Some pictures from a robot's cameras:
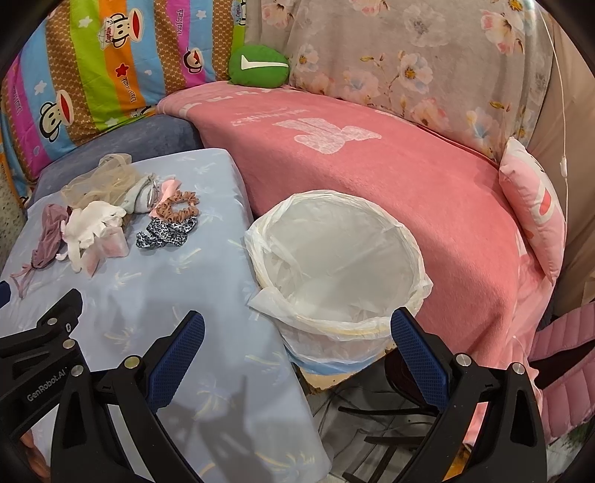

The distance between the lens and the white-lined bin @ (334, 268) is 19.0 inches.
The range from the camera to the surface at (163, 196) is 14.0 inches.
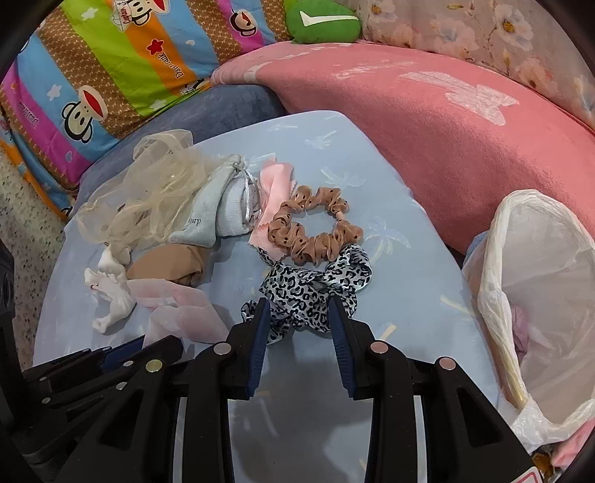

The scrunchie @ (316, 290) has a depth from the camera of 5.6 inches.
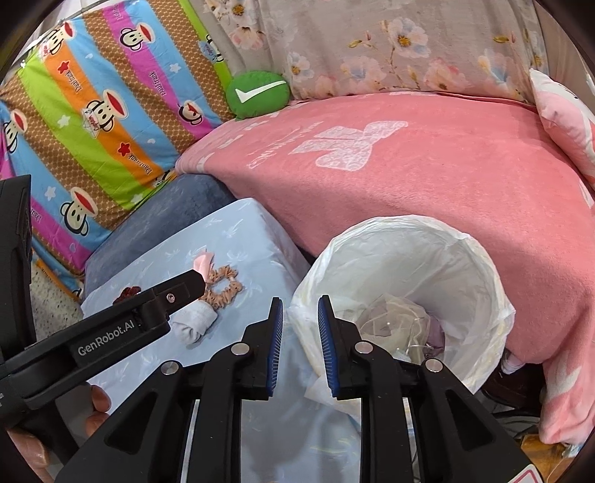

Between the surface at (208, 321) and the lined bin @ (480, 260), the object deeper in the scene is the surface at (208, 321).
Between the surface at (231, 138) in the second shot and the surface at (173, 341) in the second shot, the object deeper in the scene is the surface at (231, 138) in the second shot.
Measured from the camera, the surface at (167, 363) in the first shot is 2.7 inches away.
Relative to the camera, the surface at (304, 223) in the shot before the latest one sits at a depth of 8.0 inches.
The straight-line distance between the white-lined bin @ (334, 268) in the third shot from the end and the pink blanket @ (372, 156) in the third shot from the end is 10.5 inches.
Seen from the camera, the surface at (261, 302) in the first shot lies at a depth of 9.3 inches.
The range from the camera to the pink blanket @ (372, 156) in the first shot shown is 18.8 inches.
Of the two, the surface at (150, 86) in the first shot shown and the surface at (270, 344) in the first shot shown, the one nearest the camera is the surface at (270, 344) in the first shot shown.
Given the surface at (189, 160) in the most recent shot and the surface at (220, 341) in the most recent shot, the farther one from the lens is the surface at (189, 160) in the most recent shot.
